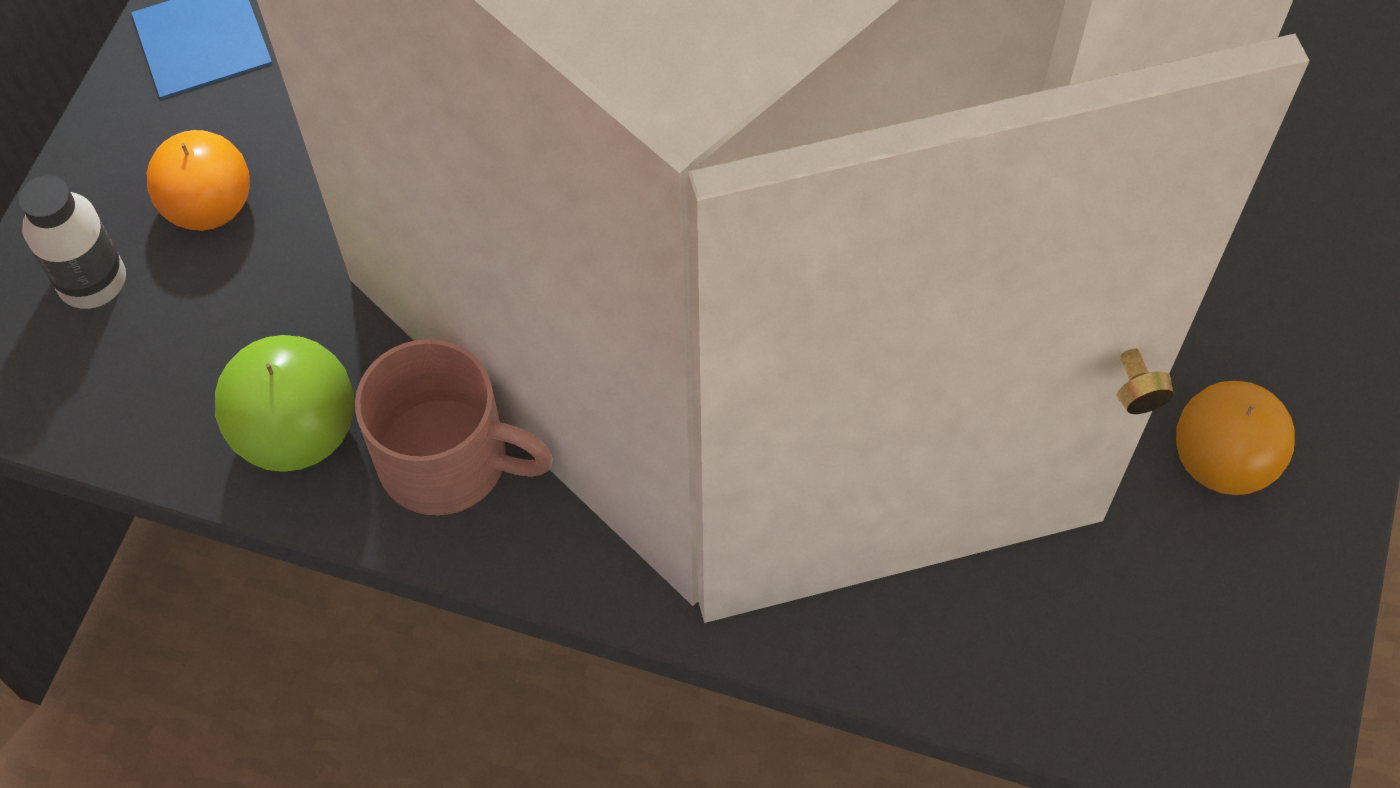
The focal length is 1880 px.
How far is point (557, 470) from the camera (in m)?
1.144
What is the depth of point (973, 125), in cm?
72.5
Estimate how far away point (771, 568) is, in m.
1.059
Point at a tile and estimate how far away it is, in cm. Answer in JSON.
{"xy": [199, 42], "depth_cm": 131.0}
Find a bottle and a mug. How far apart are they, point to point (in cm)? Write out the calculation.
Bottle: pixel (70, 243), depth ≈ 115.3 cm
Mug: pixel (434, 418), depth ≈ 117.0 cm
Difference across the image ≈ 24.6 cm
Depth difference = 117.0 − 115.3 = 1.7 cm
Straight-line distance = √(difference across the image² + depth difference²) = √(24.6² + 1.7²) = 24.7 cm
